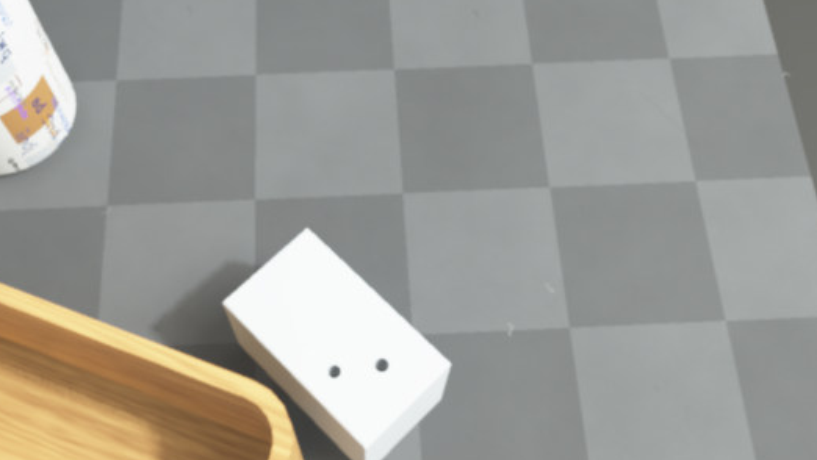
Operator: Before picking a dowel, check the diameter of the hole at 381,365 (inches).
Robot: 0.2 inches
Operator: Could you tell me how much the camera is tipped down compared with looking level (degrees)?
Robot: 66°
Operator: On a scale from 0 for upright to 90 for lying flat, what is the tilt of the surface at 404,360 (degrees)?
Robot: 90°
